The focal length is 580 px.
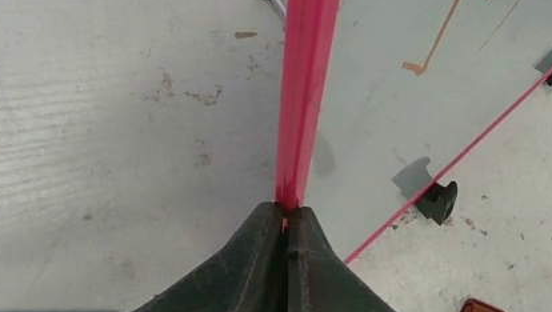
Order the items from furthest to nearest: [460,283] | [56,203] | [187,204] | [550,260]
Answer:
[550,260]
[460,283]
[187,204]
[56,203]

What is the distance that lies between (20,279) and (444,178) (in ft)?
0.794

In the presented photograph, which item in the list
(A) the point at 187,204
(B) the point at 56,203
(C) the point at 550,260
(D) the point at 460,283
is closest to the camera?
(B) the point at 56,203

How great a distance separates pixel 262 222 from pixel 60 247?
0.568ft

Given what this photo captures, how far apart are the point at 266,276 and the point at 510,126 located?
12.83 inches

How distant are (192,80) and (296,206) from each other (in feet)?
0.576

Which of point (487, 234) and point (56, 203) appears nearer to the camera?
point (56, 203)

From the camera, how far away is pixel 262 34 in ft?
1.029

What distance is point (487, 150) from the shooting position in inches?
14.57

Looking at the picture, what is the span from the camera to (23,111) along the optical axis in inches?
10.48

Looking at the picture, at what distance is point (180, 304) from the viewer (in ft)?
0.274

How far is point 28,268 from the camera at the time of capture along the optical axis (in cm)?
26.3

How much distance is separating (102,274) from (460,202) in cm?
21.7

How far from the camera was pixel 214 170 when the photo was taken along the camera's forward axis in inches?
11.75

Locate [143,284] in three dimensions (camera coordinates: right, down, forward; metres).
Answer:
(-0.063, 0.062, 0.281)

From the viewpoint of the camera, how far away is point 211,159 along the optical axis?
29.8 centimetres

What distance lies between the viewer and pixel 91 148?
0.276 meters

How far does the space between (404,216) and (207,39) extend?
0.154 m

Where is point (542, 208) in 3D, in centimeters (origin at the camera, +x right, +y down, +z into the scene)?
(18.3, 3.6, 38.5)

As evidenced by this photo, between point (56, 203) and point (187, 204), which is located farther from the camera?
point (187, 204)

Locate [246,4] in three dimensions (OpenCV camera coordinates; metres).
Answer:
(-0.016, -0.082, 0.312)

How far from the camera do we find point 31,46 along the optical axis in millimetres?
269

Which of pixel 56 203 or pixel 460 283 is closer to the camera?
pixel 56 203
